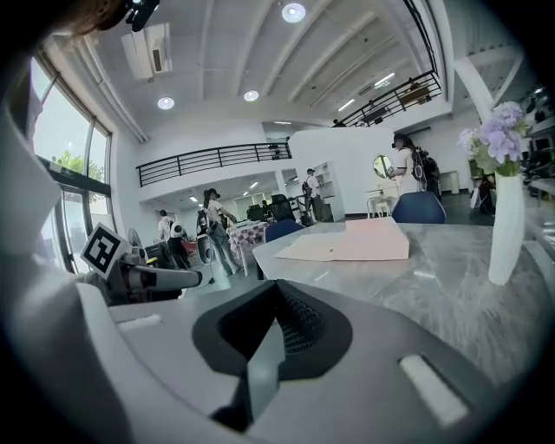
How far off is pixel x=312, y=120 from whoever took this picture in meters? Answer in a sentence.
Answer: Its depth is about 6.27 metres.
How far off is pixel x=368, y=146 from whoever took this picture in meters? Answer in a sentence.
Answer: Its depth is about 2.83 metres.
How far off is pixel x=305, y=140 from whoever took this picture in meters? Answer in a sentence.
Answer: Its depth is about 4.59 metres.
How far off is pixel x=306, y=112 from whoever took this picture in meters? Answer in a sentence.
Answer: Its depth is about 6.10 metres.
